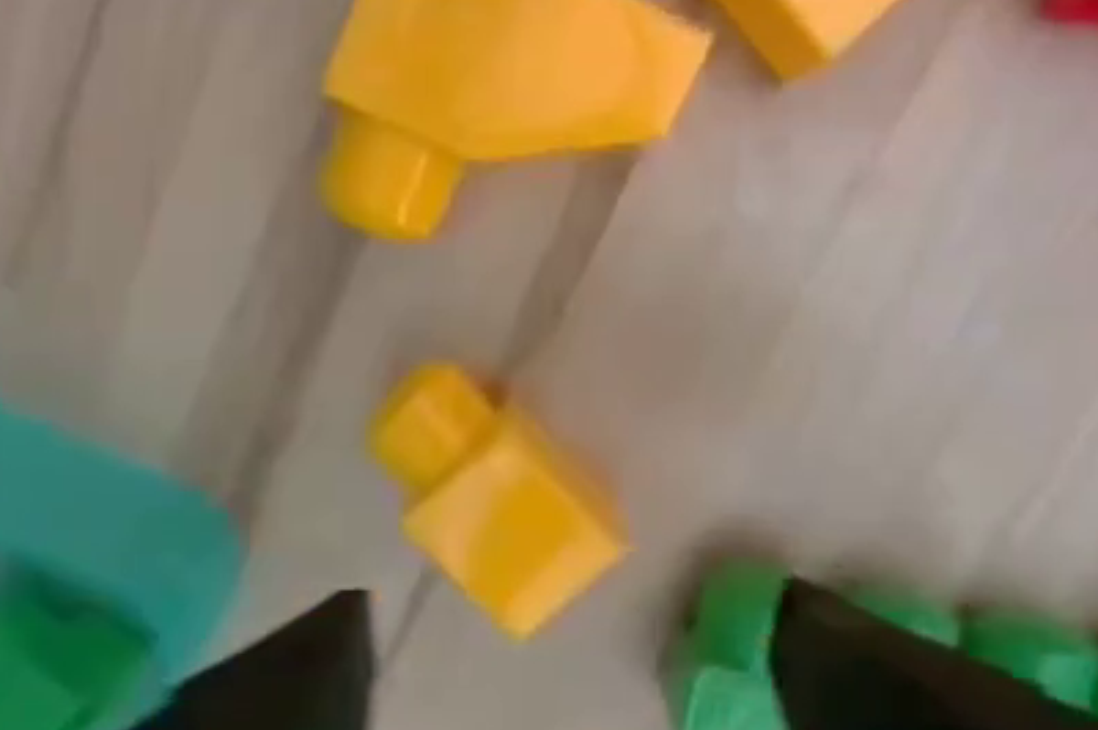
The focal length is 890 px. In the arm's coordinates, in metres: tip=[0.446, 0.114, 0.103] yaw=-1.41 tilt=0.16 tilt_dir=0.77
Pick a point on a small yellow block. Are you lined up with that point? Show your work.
Small yellow block: pixel (500, 511)
Going straight down, the gripper lands at: (576, 477)
Gap right in the image ~ -0.015 m
Gap up in the image ~ -0.006 m
Image right, in the arm's axes = (cos(yaw), sin(yaw)) = (cos(-1.41), sin(-1.41)) = (0.160, -0.987)
Image up, in the arm's axes = (-sin(yaw), cos(yaw)) = (0.987, 0.160)
Move = gap right * image right + gap up * image up = -0.015 * (0.160, -0.987) + (-0.006) * (0.987, 0.160) = (-0.008, 0.014) m
Goal = tip + move = (0.446, 0.114) + (-0.008, 0.014) = (0.438, 0.128) m
Length of the move = sqrt((-0.008)**2 + 0.014**2) = 0.016 m
Lined up (within 0.02 m)? 0.016 < 0.02, so yes
